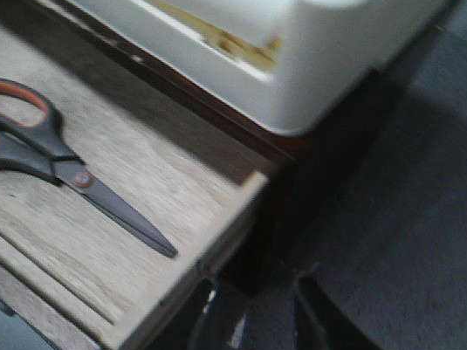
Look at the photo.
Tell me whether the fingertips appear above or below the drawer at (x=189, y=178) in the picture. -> Below
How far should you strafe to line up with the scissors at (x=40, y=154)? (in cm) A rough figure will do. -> 14 centimeters left
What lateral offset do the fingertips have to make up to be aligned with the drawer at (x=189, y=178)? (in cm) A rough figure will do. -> 5 centimeters left
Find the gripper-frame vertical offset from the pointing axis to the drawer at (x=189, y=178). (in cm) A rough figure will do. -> 2 centimeters down
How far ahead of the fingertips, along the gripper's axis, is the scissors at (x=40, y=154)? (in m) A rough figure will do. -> Roughly 0.18 meters
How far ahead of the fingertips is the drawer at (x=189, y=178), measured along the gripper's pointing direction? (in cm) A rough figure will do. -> Roughly 18 centimeters
